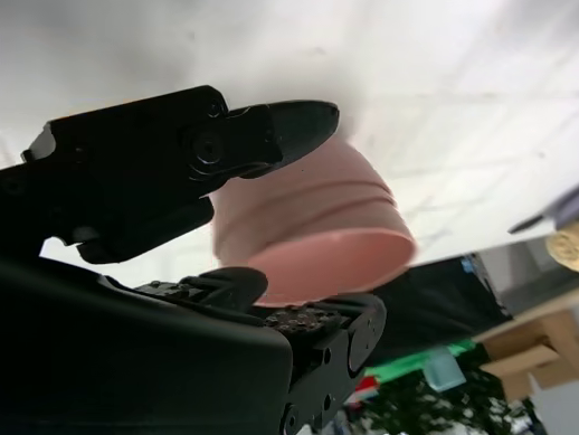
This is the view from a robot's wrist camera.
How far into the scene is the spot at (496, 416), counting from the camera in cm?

about 343.3 cm

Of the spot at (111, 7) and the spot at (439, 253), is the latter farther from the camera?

yes

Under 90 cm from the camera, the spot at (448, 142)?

yes

